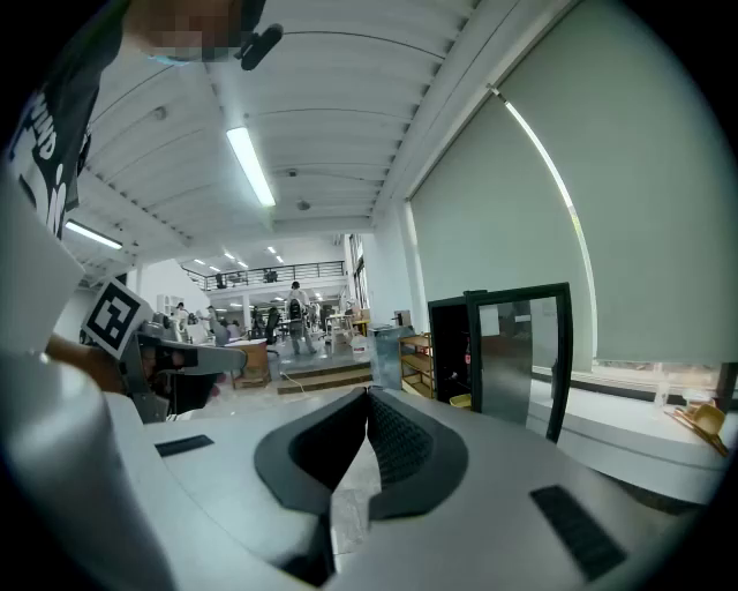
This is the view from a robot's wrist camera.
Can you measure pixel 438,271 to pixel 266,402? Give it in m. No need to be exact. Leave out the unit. 2.8
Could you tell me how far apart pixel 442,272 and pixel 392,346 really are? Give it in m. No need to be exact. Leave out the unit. 1.1
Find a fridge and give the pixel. 461,346
